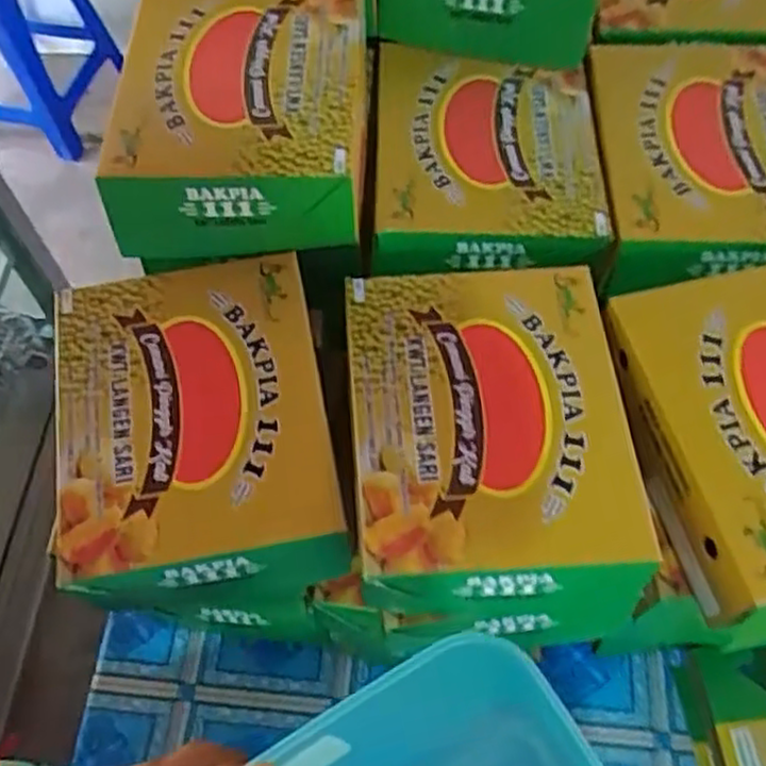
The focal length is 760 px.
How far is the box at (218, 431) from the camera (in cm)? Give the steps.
Edge pixels: (200, 266), (200, 605)
Real size ≈ 16.8 cm
Size in the image = 605 − 266 = 339 px
Distance from the camera = focal length × real size / size in the image = 760 × 16.8 / 339 = 37.7 cm
